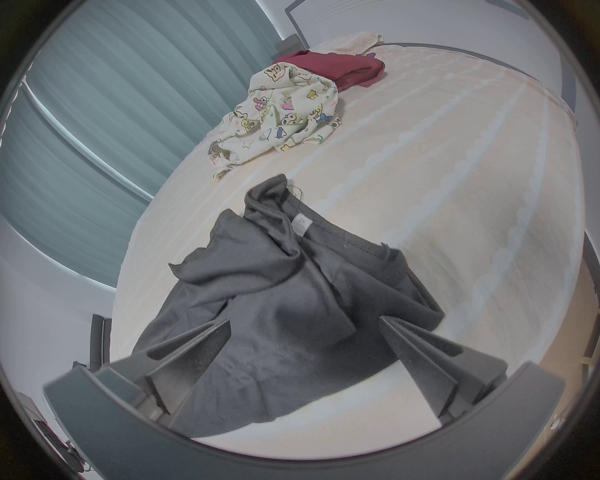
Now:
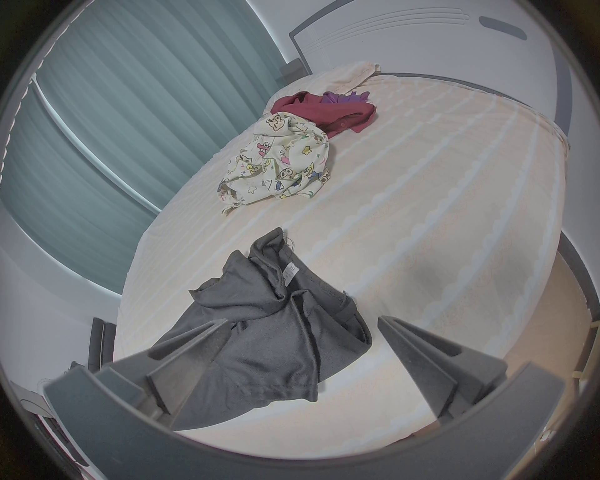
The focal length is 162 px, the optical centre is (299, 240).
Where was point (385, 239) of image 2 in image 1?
[425, 176]
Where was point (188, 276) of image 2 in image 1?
[175, 253]
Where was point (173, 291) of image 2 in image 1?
[159, 273]
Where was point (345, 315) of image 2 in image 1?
[393, 275]
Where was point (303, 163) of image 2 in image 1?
[310, 107]
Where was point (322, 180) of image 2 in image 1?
[332, 125]
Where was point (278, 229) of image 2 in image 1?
[281, 175]
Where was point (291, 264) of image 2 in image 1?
[300, 216]
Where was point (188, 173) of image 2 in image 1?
[182, 157]
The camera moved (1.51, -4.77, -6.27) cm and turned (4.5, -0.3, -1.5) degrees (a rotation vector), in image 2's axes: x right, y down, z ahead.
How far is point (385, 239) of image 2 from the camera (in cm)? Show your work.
Match in image 1: (425, 176)
Lens distortion: too large to triangulate
Depth: about 19.3 cm
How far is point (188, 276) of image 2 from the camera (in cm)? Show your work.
Match in image 1: (175, 253)
Lens distortion: too large to triangulate
Depth: about 35.9 cm
